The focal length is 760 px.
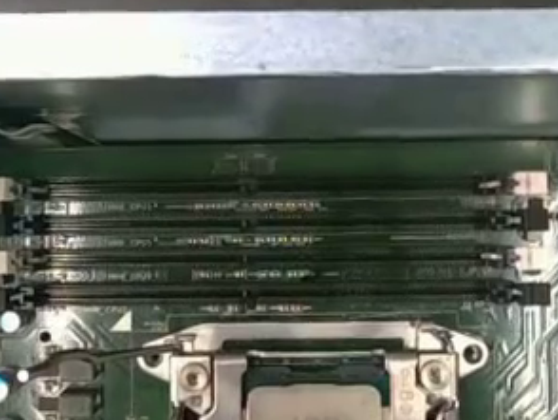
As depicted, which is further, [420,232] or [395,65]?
[420,232]

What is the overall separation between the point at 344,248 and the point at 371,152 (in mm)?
29

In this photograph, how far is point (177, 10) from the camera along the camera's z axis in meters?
0.074

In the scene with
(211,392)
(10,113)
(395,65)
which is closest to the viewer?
(395,65)

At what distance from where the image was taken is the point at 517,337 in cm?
22.6

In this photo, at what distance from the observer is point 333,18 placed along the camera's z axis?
75 millimetres

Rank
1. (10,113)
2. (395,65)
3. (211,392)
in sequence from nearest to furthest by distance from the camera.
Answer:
(395,65) < (10,113) < (211,392)

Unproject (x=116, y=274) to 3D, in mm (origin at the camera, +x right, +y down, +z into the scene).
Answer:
(-48, 19, 220)

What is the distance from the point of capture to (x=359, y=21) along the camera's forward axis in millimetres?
75

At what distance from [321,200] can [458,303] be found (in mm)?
50

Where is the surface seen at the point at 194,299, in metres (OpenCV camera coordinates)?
(-0.025, 0.026, 0.220)

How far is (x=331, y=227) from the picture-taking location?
0.222 meters

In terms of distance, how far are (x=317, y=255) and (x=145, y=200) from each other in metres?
0.053

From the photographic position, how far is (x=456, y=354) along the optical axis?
0.222 metres

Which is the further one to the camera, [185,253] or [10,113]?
[185,253]

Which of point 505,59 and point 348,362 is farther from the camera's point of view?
point 348,362

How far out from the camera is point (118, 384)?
0.725 ft

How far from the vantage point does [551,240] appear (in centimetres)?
22.6

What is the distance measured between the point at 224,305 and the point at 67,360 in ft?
0.160

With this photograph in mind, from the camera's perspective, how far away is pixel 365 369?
0.219m

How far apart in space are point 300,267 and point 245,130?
46 mm

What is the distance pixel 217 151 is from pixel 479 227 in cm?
7.9

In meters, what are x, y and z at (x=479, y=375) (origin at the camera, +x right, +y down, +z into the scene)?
(0.059, 0.049, 0.225)
